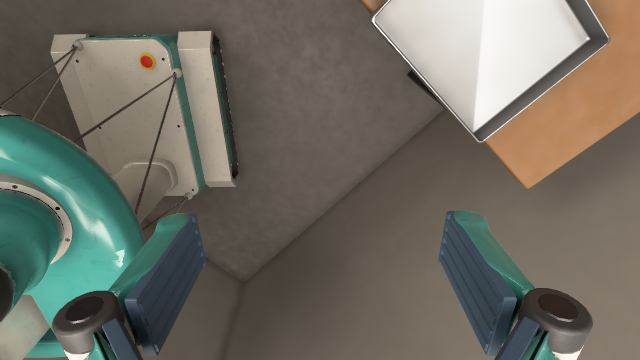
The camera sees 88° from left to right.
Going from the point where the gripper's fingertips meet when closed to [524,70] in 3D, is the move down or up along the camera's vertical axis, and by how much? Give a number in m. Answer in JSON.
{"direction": "up", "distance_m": 0.165}

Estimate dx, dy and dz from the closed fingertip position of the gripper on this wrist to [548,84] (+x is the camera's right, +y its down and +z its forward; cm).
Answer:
(28.6, -14.3, 28.3)

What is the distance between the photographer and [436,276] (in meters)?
0.750

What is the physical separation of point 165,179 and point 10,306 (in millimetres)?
730

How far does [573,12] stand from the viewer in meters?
0.399

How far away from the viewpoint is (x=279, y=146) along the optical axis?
132.8 cm

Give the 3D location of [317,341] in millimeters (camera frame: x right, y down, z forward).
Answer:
(-7, 448, 922)

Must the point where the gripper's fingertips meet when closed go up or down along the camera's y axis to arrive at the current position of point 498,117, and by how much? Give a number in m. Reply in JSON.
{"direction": "up", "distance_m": 0.108}

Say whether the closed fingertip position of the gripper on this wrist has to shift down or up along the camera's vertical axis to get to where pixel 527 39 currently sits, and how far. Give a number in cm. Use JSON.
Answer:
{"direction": "up", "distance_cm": 19.8}

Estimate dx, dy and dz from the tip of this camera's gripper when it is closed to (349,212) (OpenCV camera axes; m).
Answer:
(0.114, 0.103, 1.152)

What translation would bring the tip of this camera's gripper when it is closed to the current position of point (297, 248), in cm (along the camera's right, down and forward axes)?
(-9.8, 27.4, 130.6)

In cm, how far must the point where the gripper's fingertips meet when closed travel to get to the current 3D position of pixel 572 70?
43.4

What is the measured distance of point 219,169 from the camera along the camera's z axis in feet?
3.962

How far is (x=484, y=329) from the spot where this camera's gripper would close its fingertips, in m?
0.064

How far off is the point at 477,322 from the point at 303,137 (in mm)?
1229

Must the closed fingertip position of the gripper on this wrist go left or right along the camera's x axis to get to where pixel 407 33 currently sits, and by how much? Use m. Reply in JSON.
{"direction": "right", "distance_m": 0.109}

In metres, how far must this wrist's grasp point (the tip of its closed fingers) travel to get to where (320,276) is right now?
1.050

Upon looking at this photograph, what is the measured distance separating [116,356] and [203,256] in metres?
0.060

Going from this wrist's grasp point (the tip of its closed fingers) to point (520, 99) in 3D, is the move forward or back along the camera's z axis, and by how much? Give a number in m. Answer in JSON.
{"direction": "forward", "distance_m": 0.306}

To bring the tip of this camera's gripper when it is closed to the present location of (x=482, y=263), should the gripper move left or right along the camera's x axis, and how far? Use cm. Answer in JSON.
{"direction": "right", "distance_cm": 4.9}
